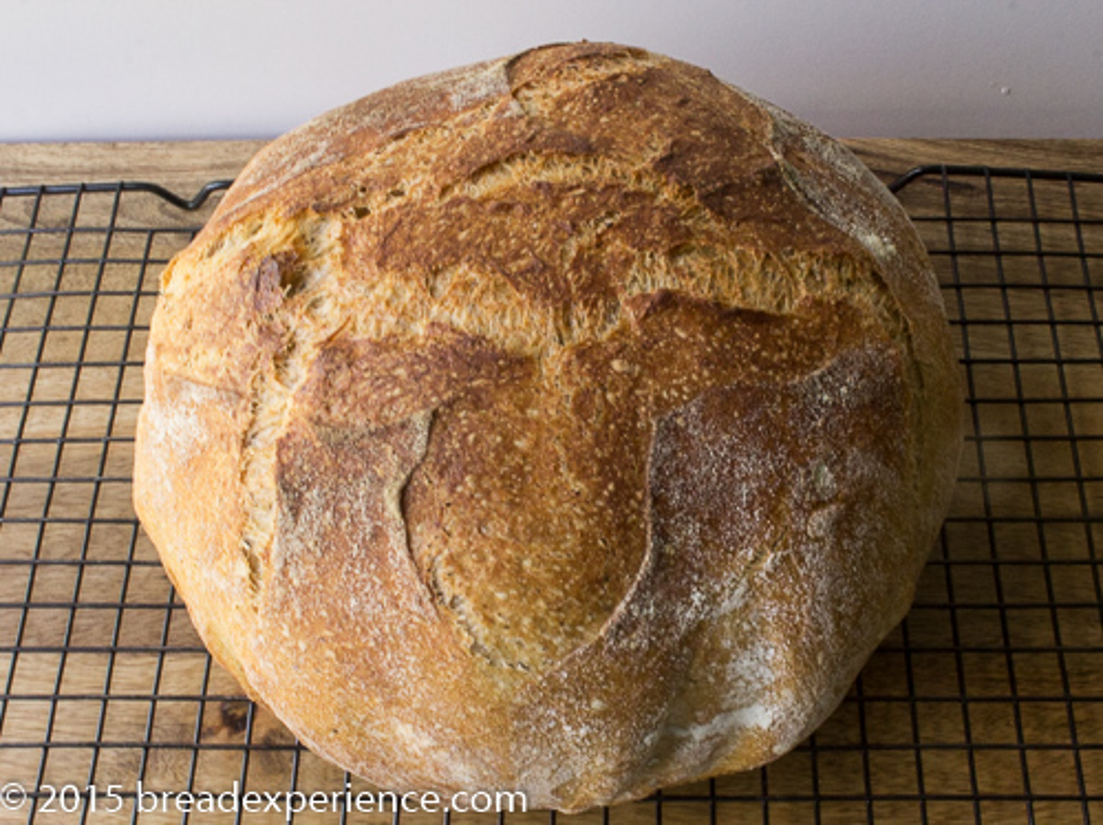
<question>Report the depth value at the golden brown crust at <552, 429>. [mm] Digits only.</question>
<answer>421</answer>
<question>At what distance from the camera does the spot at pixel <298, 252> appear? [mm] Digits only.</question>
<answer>448</answer>
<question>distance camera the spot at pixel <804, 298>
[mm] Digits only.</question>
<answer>439</answer>
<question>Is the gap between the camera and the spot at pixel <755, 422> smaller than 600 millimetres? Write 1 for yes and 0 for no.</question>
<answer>1</answer>
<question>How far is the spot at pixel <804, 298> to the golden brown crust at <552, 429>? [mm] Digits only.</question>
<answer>86</answer>
